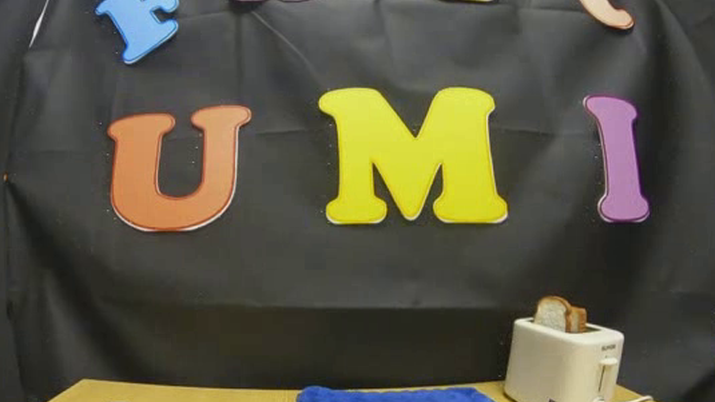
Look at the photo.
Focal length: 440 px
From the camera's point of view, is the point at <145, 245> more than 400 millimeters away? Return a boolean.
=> True
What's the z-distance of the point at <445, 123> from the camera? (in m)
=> The point at <445, 123> sits about 0.791 meters away.
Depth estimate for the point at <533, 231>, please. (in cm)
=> It's roughly 76.0 centimeters from the lens.
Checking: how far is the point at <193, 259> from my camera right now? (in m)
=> 0.711 meters.
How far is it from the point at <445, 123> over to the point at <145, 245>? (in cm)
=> Approximately 61.9 centimeters.
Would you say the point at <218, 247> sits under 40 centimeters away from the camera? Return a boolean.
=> False
